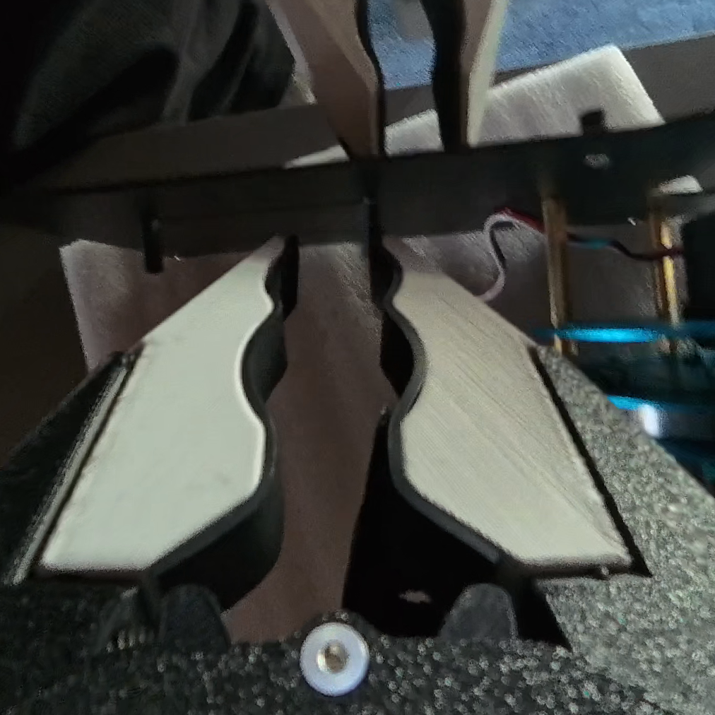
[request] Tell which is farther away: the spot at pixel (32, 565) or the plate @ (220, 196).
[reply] The plate @ (220, 196)
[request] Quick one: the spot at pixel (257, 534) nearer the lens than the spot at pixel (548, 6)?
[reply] Yes
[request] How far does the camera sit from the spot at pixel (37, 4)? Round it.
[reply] 21 centimeters
